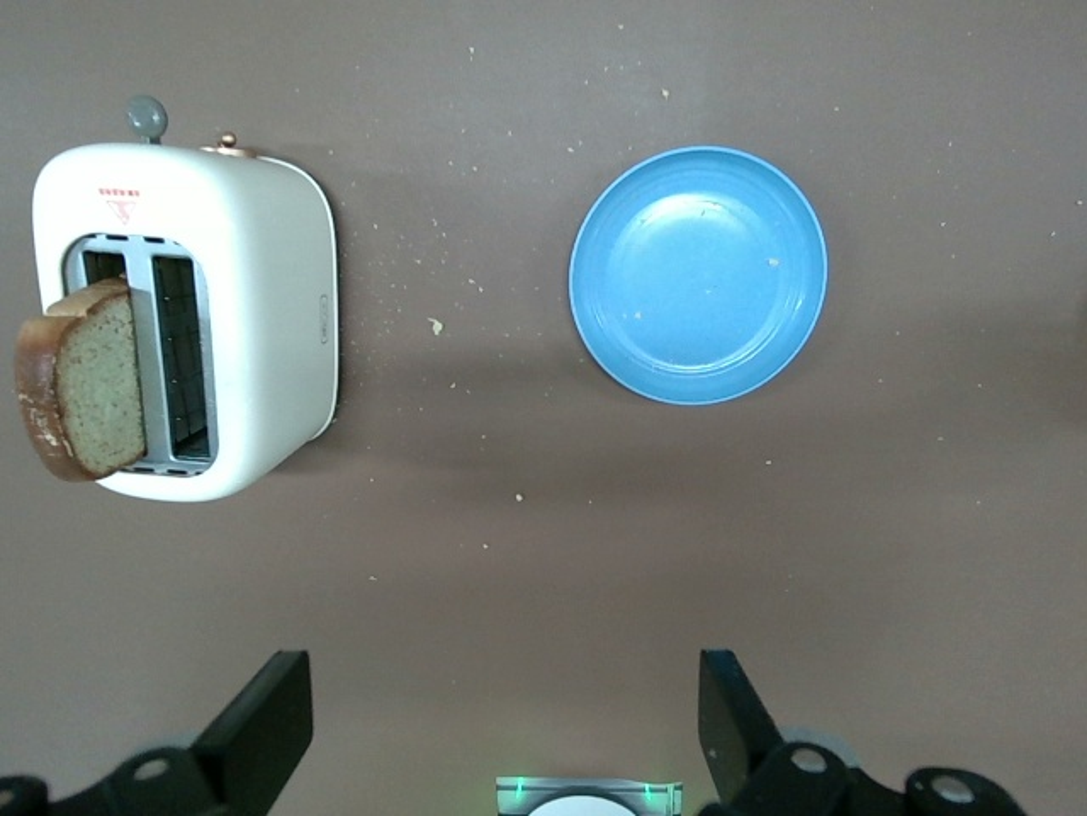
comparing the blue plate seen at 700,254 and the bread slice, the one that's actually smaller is the bread slice.
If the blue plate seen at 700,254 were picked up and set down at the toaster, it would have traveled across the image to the left.
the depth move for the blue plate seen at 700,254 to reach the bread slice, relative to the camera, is closer
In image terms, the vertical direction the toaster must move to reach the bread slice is down.
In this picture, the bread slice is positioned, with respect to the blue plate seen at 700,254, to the left.
